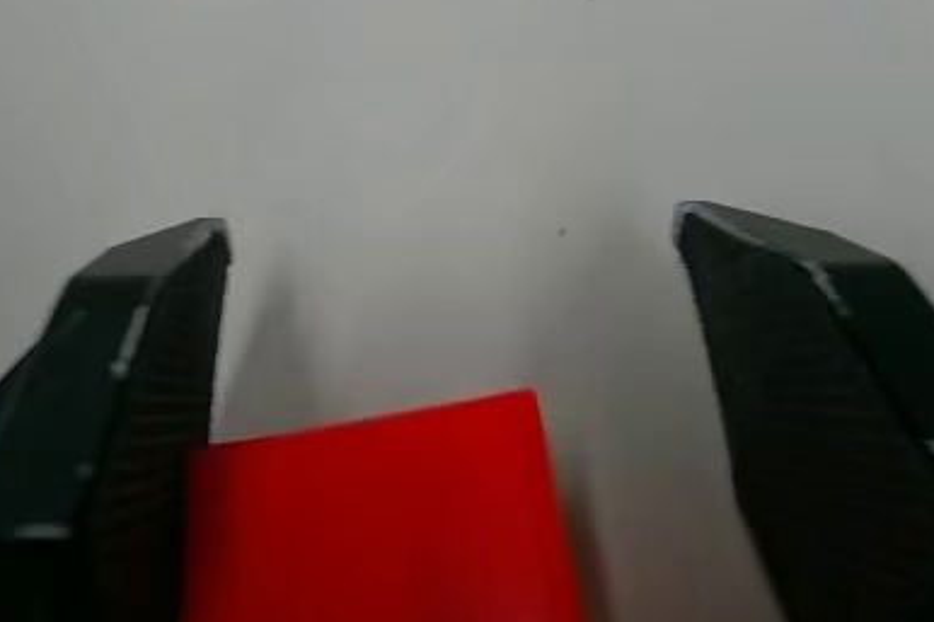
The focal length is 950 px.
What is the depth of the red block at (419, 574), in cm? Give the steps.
Real size ~ 3.0 cm
Edges: (187, 574), (574, 574)
Apparent size = 574 - 187 = 387 px
Depth = focal length * real size / apparent size = 950 * 3.0 / 387 = 7.4 cm
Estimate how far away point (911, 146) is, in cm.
10.6
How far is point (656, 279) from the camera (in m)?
0.103
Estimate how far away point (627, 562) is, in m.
0.084
